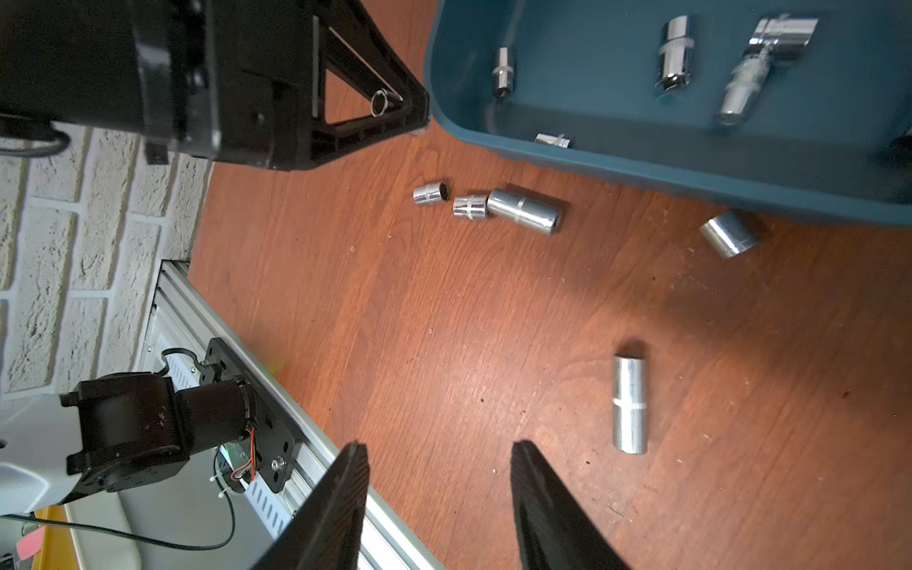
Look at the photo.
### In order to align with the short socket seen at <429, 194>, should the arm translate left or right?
Left

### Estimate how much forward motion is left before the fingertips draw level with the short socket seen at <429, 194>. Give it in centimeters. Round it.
19 centimeters

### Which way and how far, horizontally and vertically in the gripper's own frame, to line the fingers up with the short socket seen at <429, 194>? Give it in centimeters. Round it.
Left: 1 centimeter / up: 3 centimeters

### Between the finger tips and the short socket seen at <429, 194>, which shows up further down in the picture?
The finger tips

